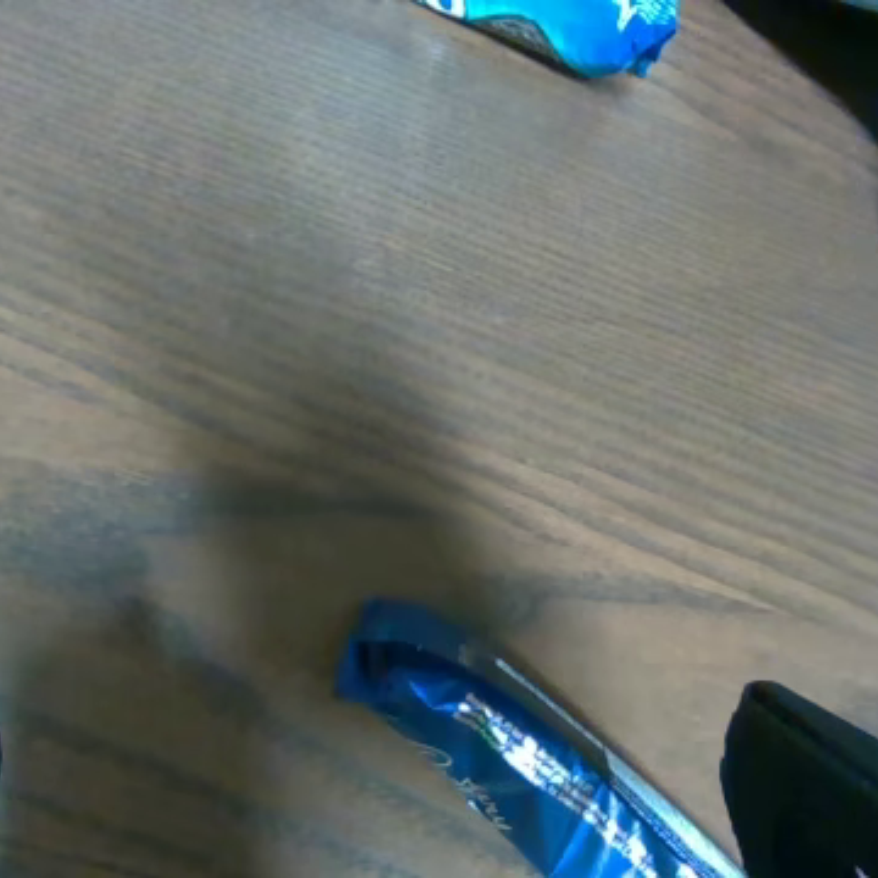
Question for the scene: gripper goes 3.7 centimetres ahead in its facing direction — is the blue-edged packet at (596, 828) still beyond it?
Yes

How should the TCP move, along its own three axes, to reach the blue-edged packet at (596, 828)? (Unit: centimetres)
5.6 centimetres to the right; 8.6 centimetres down; 5.2 centimetres forward

